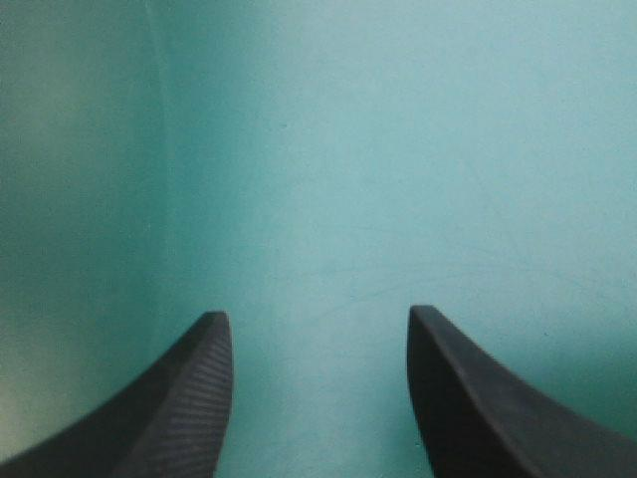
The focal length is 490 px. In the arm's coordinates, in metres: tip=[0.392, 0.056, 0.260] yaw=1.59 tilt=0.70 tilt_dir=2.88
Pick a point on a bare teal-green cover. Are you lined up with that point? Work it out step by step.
Bare teal-green cover: at (348, 149)
Where the gripper would land if it went straight down: (247, 360)
Offset right in the image: about 0.071 m
Offset up in the image: about 0.145 m
Image right, in the arm's axes = (cos(yaw), sin(yaw)) = (cos(1.59), sin(1.59)) = (-0.019, 1.000)
Image up, in the arm's axes = (-sin(yaw), cos(yaw)) = (-1.000, -0.019)
Move = offset right * image right + offset up * image up = 0.071 * (-0.019, 1.000) + 0.145 * (-1.000, -0.019) = (-0.146, 0.068) m
Goal = tip + move = (0.392, 0.056) + (-0.146, 0.068) = (0.246, 0.124) m
Distance to move = sqrt((-0.146)^2 + 0.068^2) = 0.161 m
Lined up (within 0.02 m)? 0.161 >= 0.02, so no
